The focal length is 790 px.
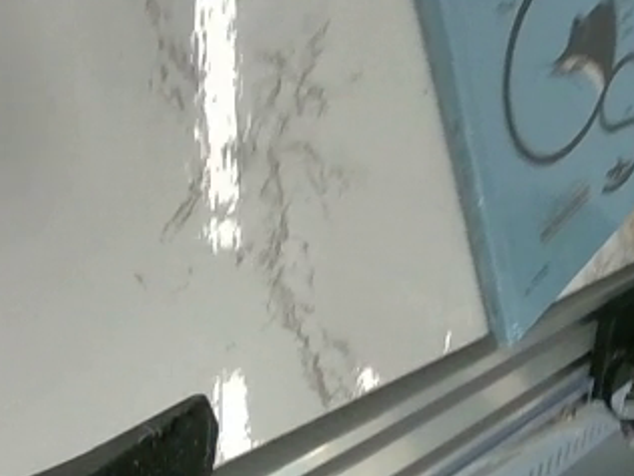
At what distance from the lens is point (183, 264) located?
0.25 m

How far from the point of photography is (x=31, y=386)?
0.23 m

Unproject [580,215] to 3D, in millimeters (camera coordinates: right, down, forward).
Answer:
(135, -12, 390)

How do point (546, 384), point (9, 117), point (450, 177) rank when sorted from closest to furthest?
point (9, 117), point (450, 177), point (546, 384)

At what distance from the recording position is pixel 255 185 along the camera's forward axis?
0.858 ft

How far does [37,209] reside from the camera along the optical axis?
217 mm

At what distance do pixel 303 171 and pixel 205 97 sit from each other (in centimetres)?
4.7

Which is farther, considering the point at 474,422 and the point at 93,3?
the point at 474,422

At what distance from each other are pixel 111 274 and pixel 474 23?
157 millimetres

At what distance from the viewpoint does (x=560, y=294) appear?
400mm

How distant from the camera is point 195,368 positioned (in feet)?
0.87

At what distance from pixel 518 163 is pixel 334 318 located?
0.11 metres

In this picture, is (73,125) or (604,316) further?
(604,316)

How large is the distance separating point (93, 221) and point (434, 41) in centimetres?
13.7

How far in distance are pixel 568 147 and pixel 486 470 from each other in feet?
0.60

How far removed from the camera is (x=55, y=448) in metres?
0.24

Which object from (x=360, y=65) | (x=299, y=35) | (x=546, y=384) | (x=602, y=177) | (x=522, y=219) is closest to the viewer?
(x=299, y=35)

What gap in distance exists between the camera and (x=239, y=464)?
293 mm

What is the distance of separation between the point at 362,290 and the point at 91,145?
12.5cm

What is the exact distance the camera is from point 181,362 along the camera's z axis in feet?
0.86

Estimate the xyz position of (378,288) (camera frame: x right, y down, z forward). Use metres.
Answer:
(0.025, 0.020, 0.317)

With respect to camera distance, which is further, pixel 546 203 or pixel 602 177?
pixel 602 177

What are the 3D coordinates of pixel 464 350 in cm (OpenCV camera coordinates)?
(7.2, 5.5, 37.5)
